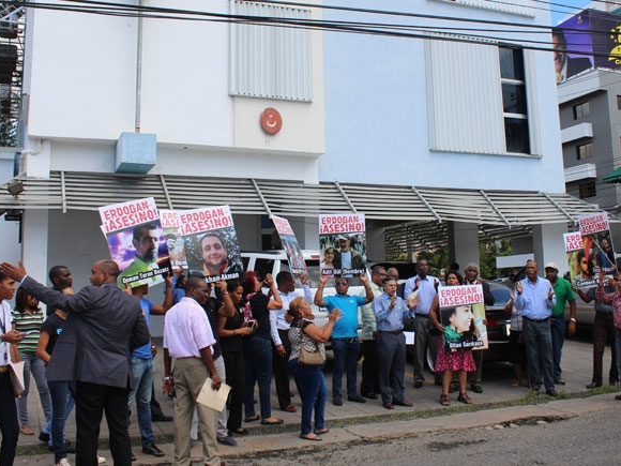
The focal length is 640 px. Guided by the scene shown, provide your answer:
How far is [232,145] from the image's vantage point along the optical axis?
13618 mm

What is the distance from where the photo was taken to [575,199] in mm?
17111

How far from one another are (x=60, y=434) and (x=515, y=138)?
14.4 meters

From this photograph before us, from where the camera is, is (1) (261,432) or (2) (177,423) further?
(1) (261,432)

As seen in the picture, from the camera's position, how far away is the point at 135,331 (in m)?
5.59

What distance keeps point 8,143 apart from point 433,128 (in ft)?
77.2

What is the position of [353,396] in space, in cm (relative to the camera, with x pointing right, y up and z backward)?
(63, -237, -920)

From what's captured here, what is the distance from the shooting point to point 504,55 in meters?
17.3

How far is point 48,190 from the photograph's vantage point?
40.1 feet

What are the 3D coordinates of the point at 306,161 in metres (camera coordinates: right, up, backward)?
(-0.08, 1.65, -14.65)

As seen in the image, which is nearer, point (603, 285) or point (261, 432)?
point (261, 432)

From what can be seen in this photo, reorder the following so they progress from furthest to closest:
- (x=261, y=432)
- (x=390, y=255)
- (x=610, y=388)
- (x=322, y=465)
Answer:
(x=390, y=255)
(x=610, y=388)
(x=261, y=432)
(x=322, y=465)

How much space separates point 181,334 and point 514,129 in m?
13.7

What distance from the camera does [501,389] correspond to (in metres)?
10.0

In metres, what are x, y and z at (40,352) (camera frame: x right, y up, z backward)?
(-2.55, -1.13, -6.05)

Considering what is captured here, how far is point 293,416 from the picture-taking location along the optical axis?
8.37 m

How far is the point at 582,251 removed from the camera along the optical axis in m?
10.7

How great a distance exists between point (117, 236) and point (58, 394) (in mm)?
1952

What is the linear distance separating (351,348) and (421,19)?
33.9 ft

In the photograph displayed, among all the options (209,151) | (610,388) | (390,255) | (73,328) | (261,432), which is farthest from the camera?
(390,255)

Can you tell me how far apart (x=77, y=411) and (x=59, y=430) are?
131 centimetres

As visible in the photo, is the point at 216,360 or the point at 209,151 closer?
the point at 216,360

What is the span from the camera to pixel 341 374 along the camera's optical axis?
29.9ft
